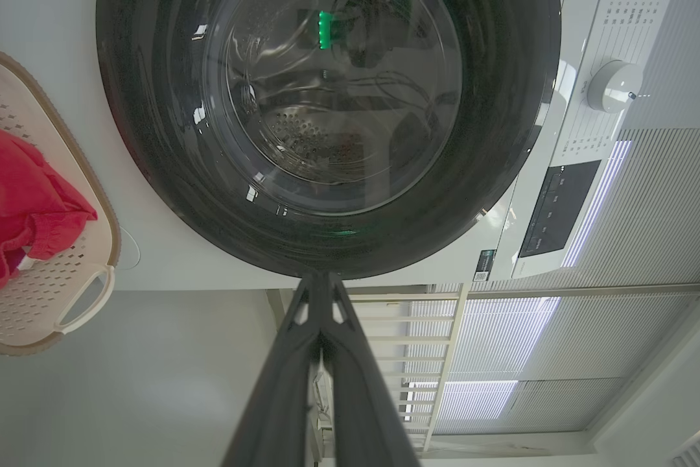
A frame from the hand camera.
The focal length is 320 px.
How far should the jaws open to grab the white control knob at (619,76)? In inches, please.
2.0
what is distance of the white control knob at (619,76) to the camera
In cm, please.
33.4
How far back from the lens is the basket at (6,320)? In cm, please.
33.8
